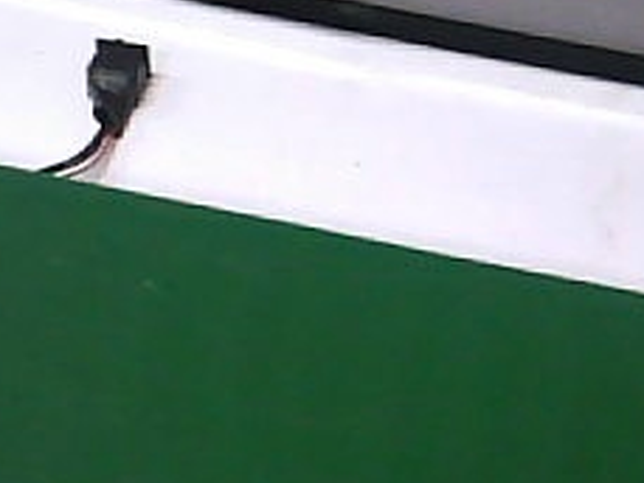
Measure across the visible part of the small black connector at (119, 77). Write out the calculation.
True size ≈ 3.6 cm
Opposite edges: (119, 40), (119, 136)
Size in pixels = 136 − 40 = 96 px
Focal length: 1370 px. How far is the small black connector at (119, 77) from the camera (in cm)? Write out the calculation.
Distance from the camera = focal length × true size / size in pixels = 1370 × 3.6 / 96 = 51.4 cm
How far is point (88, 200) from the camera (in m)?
0.39
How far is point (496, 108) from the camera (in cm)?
51.8
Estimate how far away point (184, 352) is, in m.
0.36
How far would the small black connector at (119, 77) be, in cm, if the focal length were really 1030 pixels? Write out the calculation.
Distance from the camera = focal length × true size / size in pixels = 1030 × 3.6 / 96 = 38.6 cm
